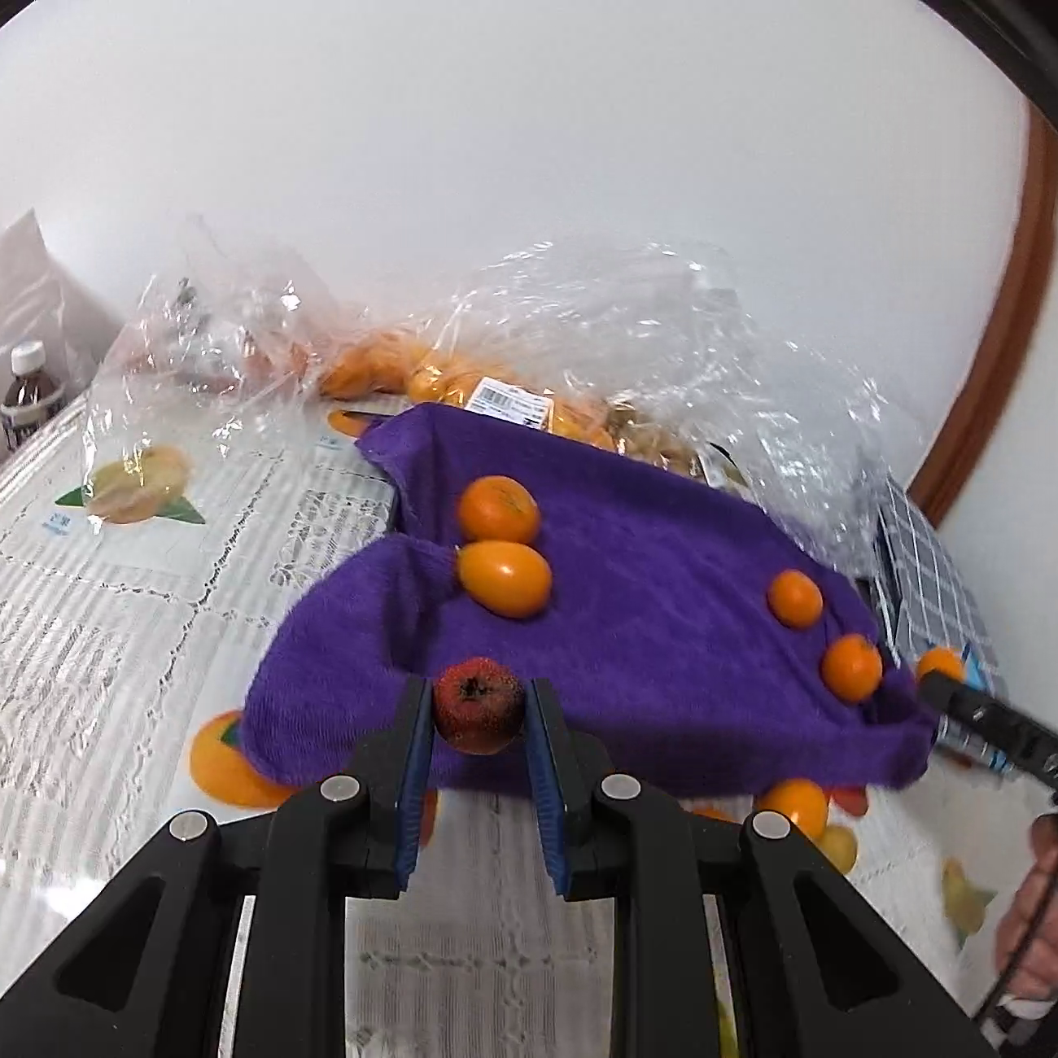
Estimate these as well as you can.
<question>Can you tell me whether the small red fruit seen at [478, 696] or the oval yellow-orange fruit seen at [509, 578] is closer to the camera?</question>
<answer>the small red fruit</answer>
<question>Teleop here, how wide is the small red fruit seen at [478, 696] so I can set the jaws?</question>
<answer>2.1 centimetres</answer>
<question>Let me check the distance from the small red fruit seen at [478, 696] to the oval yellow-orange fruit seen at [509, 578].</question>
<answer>10.0 centimetres</answer>
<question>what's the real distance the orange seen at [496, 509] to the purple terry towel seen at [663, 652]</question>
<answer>11.0 centimetres</answer>
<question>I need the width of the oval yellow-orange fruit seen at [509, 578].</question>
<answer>4.0 centimetres</answer>
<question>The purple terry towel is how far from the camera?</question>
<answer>23.7 centimetres</answer>
